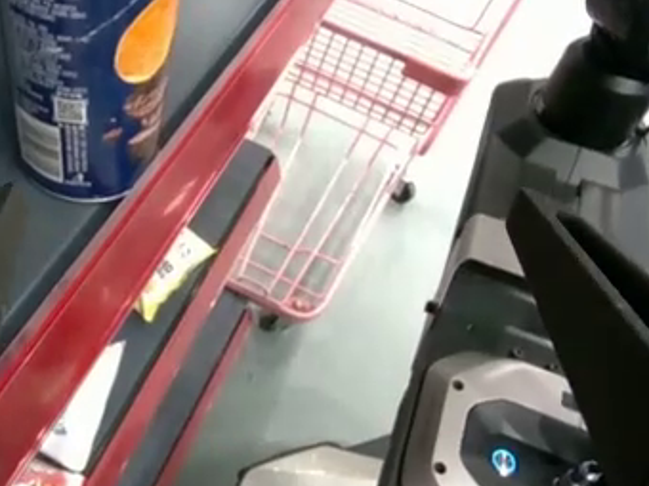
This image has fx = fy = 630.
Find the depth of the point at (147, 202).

Around 11.3 inches

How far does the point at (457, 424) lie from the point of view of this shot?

Around 16.1 inches

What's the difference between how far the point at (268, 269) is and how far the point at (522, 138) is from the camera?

Around 29.2 inches

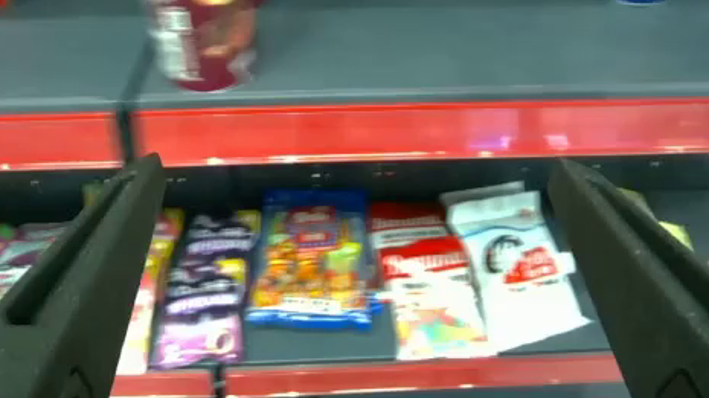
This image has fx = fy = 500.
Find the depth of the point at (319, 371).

Around 25.4 inches

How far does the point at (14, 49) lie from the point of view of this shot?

Around 15.3 inches

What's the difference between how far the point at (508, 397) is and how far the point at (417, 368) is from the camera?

Around 14.9 inches

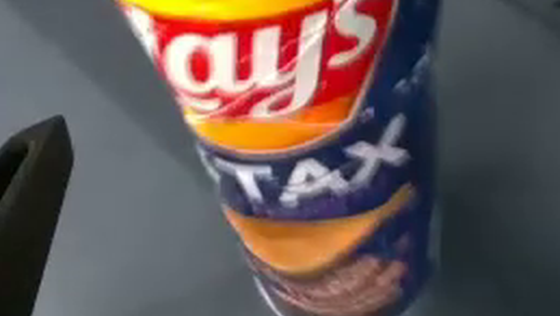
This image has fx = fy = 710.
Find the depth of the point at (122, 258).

Around 10.9 inches

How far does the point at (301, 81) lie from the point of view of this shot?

Around 4.2 inches

